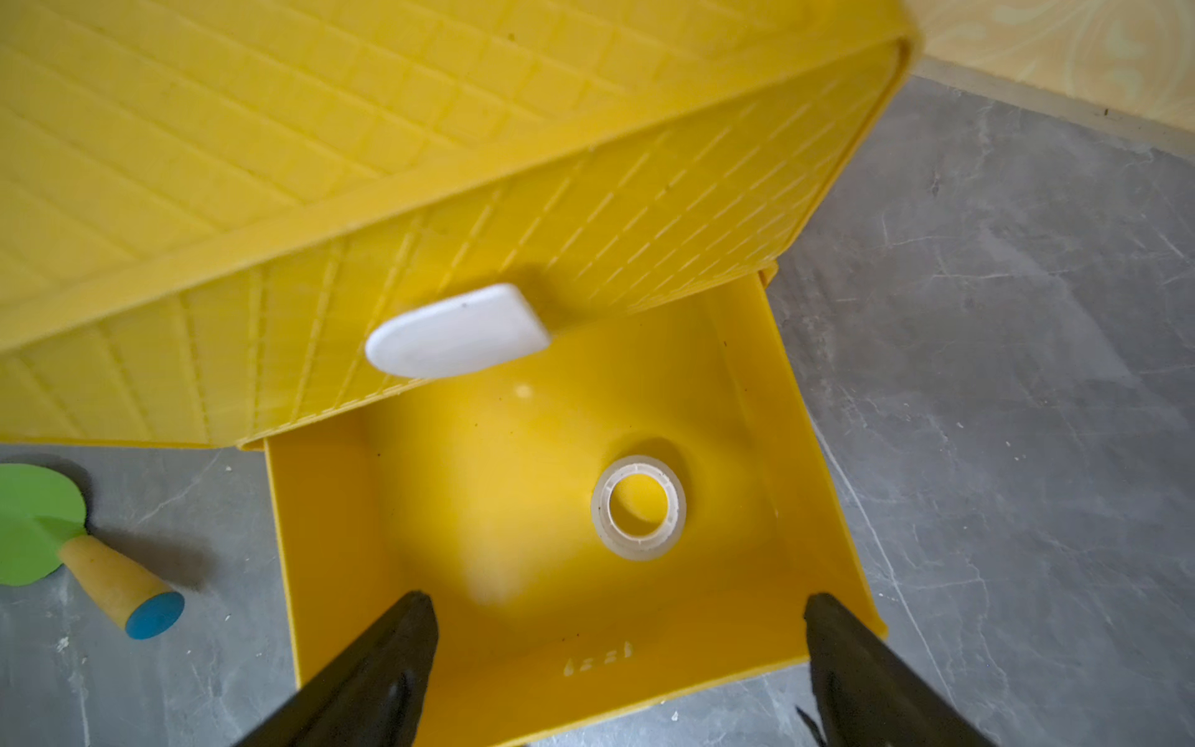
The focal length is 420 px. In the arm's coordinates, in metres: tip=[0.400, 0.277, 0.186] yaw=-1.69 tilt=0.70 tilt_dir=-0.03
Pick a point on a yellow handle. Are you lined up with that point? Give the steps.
Yellow handle: at (134, 597)
Going straight down, the gripper lands at: (627, 554)
Error right in the picture ≈ -0.287 m
Error up in the picture ≈ -0.034 m
Picture right, in the arm's axes = (cos(yaw), sin(yaw)) = (cos(-1.69), sin(-1.69)) = (-0.119, -0.993)
Picture up, in the arm's axes = (-sin(yaw), cos(yaw)) = (0.993, -0.119)
Move = error right × picture right + error up × picture up = -0.287 × (-0.119, -0.993) + (-0.034) × (0.993, -0.119) = (0.000, 0.289) m
New position = tip + move = (0.400, 0.277) + (0.000, 0.289) = (0.400, 0.566) m
Length of the move = √(0.000² + 0.289²) = 0.289 m
Lined up (within 0.02 m)? 0.289 ≥ 0.02, so no
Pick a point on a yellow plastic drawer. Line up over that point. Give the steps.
Yellow plastic drawer: at (433, 491)
Going straight down, the gripper lands at: (627, 554)
Error right in the picture ≈ -0.090 m
Error up in the picture ≈ 0.023 m
Picture right, in the arm's axes = (cos(yaw), sin(yaw)) = (cos(-1.69), sin(-1.69)) = (-0.119, -0.993)
Picture up, in the arm's axes = (-sin(yaw), cos(yaw)) = (0.993, -0.119)
Move = error right × picture right + error up × picture up = -0.090 × (-0.119, -0.993) + 0.023 × (0.993, -0.119) = (0.034, 0.087) m
New position = tip + move = (0.400, 0.277) + (0.034, 0.087) = (0.434, 0.364) m
Length of the move = √(0.034² + 0.087²) = 0.093 m
Lined up already (within 0.02 m)? 0.093 ≥ 0.02, so no
